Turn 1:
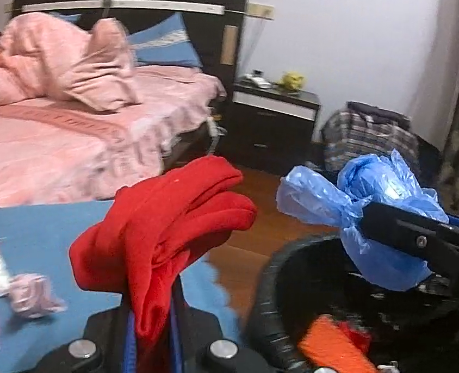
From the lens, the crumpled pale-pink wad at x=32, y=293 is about 23.1 centimetres away.
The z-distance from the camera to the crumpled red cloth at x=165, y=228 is 11.0 centimetres.
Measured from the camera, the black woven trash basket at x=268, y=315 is 30.8 centimetres away.
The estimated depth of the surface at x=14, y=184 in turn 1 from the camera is 56.2 centimetres.
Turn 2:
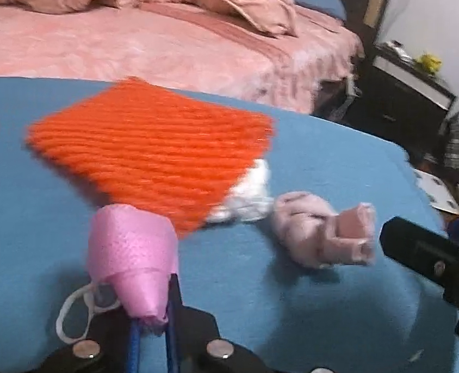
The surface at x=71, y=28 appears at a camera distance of 59.1 centimetres.
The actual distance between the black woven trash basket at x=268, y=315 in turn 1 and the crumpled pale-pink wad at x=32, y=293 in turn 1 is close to 21.7 centimetres.
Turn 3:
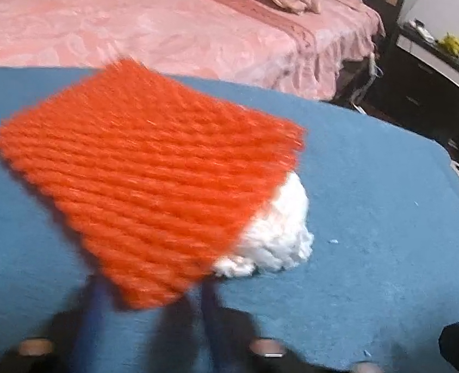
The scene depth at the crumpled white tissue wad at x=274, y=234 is 13.1 centimetres.
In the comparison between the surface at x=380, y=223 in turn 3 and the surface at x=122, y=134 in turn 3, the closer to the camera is the surface at x=122, y=134 in turn 3.
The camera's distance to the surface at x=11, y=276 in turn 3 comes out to 11.6 centimetres.
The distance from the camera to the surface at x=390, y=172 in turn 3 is 24.9 centimetres.
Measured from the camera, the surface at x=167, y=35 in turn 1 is 187.8 centimetres away.
